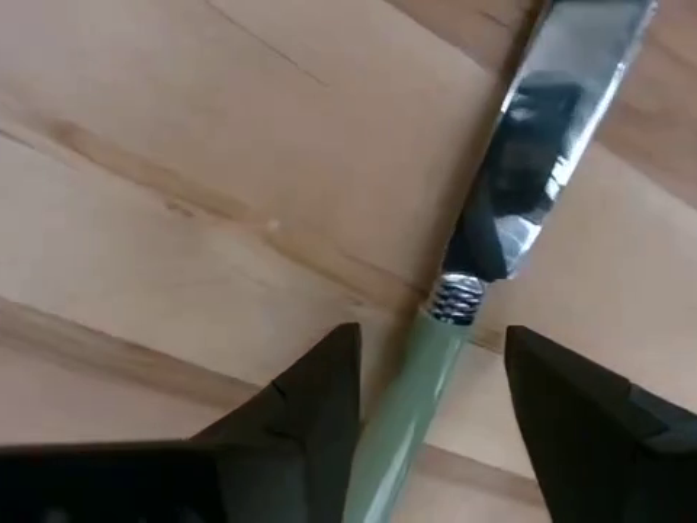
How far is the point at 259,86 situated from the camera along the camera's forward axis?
8.3 cm

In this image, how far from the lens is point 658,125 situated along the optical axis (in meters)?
0.082

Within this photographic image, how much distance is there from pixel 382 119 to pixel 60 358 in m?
0.091

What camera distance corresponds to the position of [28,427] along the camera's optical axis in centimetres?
12.6

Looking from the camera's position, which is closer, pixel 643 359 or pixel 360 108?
pixel 360 108

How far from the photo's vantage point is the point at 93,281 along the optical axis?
104 mm

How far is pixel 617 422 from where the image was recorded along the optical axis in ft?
0.197

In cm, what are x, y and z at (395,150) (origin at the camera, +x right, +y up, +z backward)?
(0.9, 2.1, -8.7)

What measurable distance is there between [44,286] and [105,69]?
49 mm

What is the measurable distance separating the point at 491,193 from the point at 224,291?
59 mm

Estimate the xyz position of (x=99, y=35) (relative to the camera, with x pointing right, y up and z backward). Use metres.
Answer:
(-0.040, 0.036, -0.080)

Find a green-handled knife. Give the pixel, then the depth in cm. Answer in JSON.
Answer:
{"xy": [507, 191], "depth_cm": 8.7}

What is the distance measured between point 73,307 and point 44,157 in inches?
1.31

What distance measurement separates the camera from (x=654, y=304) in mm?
103

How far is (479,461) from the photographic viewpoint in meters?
0.132

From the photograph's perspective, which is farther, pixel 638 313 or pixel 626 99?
pixel 638 313

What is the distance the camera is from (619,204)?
9.1 cm
